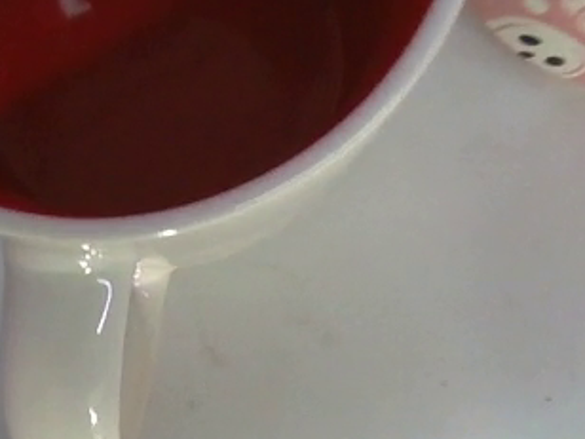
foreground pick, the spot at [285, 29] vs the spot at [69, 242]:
the spot at [69, 242]
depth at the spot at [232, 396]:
15.4 cm
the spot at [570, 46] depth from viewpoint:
14.6 cm
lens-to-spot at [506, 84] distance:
16.6 cm
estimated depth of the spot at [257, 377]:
15.5 cm
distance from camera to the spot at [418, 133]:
16.4 cm
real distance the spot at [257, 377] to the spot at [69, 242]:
8.5 cm
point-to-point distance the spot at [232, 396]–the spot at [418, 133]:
6.8 cm
